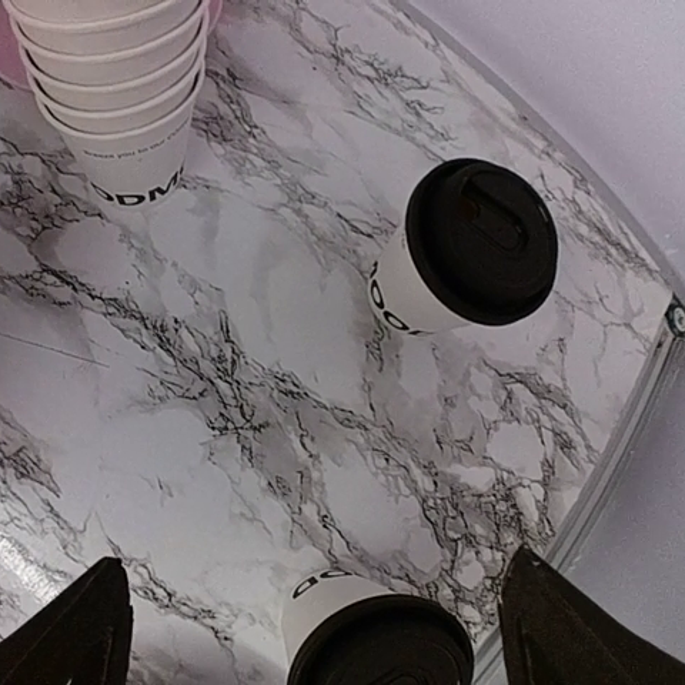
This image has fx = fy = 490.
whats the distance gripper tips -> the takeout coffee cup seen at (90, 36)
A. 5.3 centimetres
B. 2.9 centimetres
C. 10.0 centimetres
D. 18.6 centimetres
D.
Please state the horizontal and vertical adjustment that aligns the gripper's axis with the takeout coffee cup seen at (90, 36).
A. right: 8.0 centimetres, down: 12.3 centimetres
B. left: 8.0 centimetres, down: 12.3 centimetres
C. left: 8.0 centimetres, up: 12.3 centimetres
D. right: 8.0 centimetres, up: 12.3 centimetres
C.
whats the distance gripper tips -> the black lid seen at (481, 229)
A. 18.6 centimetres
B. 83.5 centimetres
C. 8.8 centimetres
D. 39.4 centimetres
A.
